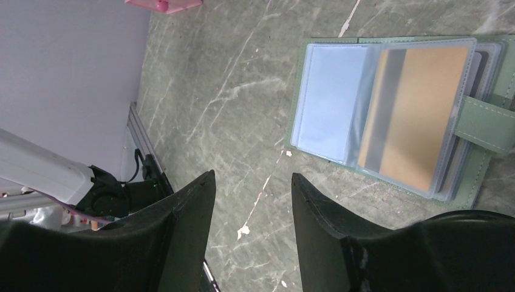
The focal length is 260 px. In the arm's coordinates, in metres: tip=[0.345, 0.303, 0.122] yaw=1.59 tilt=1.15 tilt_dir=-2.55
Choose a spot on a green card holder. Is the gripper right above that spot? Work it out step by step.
Green card holder: pixel (485, 127)
Going straight down, the gripper lands at: (349, 168)
Gap right in the image ~ 0.086 m
Gap up in the image ~ 0.028 m
Image right, in the arm's axes = (cos(yaw), sin(yaw)) = (cos(1.59), sin(1.59)) = (-0.019, 1.000)
Image up, in the arm's axes = (-sin(yaw), cos(yaw)) = (-1.000, -0.019)
Move = gap right * image right + gap up * image up = 0.086 * (-0.019, 1.000) + 0.028 * (-1.000, -0.019) = (-0.030, 0.085) m
New position = tip + move = (0.345, 0.303) + (-0.030, 0.085) = (0.315, 0.388) m
Distance to move = sqrt((-0.030)**2 + 0.085**2) = 0.090 m
Lined up (within 0.02 m)? 0.090 >= 0.02, so no
